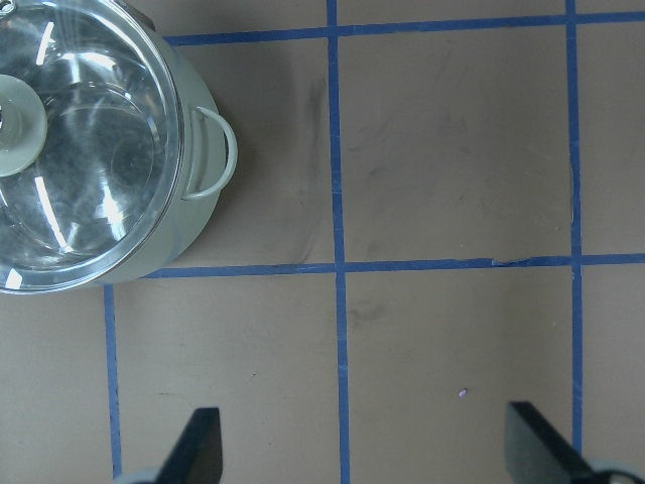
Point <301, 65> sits 47 centimetres from the camera.
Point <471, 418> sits 48 centimetres from the camera.
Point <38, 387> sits 50 centimetres from the camera.
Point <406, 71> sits 46 centimetres from the camera.
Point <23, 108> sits 31 centimetres from the camera.
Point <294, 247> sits 48 centimetres from the camera.
